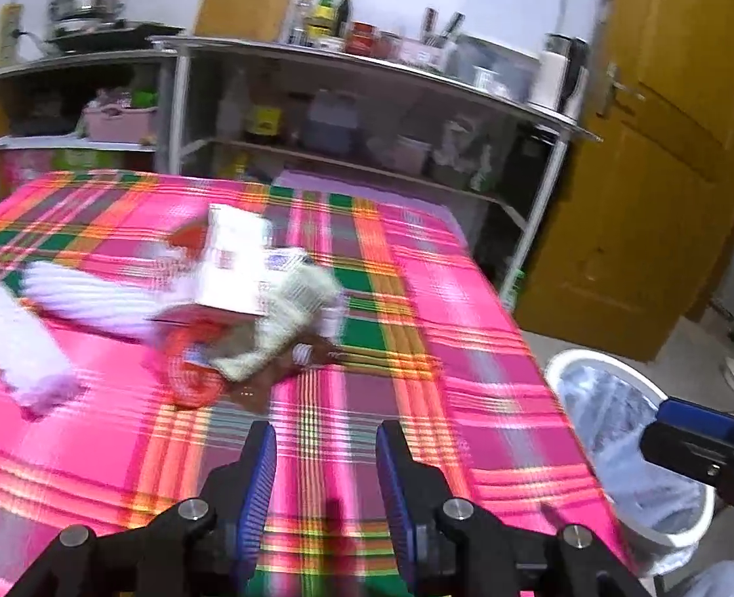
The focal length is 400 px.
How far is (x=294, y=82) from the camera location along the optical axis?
1.151 m

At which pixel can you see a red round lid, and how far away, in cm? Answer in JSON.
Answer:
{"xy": [190, 372], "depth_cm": 18.8}

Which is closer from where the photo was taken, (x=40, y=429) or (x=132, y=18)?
(x=40, y=429)

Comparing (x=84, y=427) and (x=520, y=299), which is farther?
(x=520, y=299)

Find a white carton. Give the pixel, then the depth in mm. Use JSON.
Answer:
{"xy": [236, 262], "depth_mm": 181}

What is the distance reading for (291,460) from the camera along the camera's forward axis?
185 mm

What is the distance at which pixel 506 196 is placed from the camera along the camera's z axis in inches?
51.69

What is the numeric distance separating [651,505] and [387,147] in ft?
3.865

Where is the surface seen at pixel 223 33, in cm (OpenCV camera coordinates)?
(-44.6, -88.7, 106.4)

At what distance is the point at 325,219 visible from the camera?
454 mm

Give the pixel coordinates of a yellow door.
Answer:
(662,144)

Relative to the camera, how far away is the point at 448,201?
1351mm

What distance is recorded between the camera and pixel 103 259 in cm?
29.0

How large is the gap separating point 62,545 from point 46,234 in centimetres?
37.8

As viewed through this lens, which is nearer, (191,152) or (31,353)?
(31,353)

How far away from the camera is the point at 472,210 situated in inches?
57.36

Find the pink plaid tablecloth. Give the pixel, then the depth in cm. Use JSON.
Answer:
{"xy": [400, 339], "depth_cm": 29.4}

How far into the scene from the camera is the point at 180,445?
0.571ft

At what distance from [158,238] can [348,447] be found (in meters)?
0.268

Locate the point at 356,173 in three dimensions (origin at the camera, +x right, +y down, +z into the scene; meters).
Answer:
(-0.029, -0.412, 1.284)

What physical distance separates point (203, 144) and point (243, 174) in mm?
192
